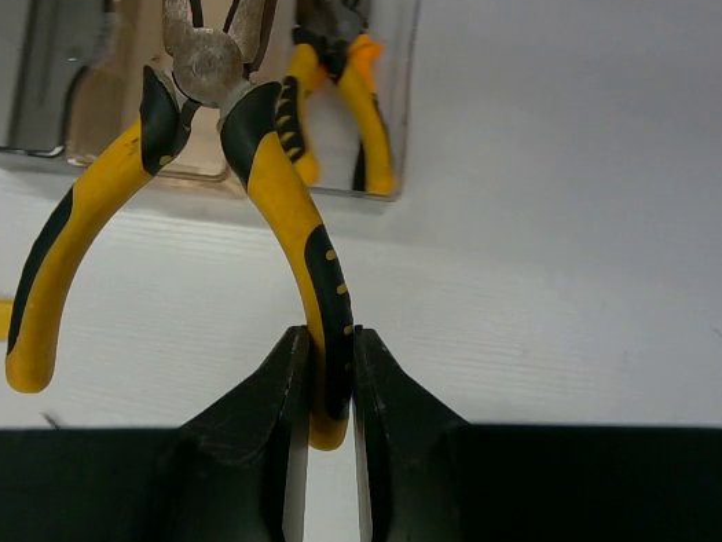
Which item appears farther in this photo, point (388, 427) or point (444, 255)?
point (444, 255)

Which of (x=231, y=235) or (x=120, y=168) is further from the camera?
(x=231, y=235)

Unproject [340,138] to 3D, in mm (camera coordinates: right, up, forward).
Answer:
(-12, 78, 319)

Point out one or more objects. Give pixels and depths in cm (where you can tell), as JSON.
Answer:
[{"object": "orange-tinted bin", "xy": [129, 18], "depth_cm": 29.9}, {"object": "clear bin", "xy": [398, 59]}]

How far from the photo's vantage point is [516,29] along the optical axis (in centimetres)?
32.5

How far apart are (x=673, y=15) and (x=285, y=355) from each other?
33.7 centimetres

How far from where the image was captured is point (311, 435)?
0.14 m

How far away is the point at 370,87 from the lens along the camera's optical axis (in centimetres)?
29.3

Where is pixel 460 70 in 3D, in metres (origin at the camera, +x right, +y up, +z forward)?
(0.059, 0.119, 0.323)

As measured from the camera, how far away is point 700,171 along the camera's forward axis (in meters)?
0.32

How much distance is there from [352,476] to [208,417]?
24.1cm

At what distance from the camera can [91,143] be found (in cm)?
27.0

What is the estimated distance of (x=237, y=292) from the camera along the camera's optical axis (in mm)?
312

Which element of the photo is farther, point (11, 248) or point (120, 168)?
point (11, 248)

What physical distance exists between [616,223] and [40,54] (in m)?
0.36

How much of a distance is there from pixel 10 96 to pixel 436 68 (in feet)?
0.85

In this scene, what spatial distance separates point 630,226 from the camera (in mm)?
317

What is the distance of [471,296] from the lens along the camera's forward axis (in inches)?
12.35
